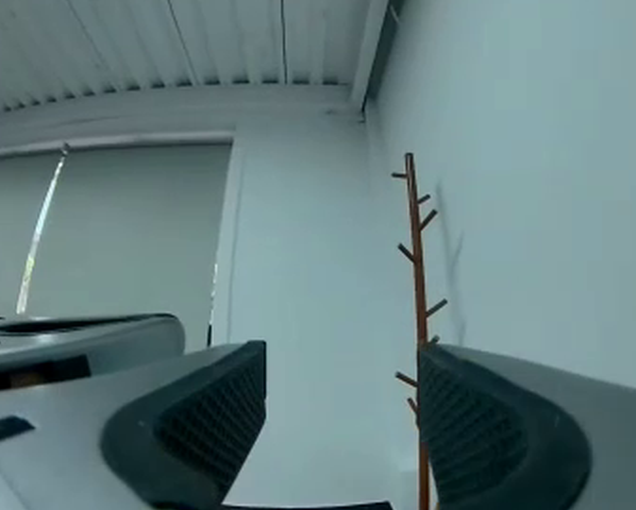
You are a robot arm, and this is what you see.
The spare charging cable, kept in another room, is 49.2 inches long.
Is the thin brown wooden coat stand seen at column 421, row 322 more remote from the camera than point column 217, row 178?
no

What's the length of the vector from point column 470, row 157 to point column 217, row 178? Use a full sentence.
In the real scene, point column 470, row 157 and point column 217, row 178 are separated by 1.91 metres, point to point.

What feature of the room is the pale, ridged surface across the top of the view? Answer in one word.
Ceiling

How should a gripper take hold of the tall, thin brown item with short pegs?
Gently by its main pole, avoiding the pegs

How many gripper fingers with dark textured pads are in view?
Two fingers

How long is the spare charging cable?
The spare charging cable is 49.2 inches long.

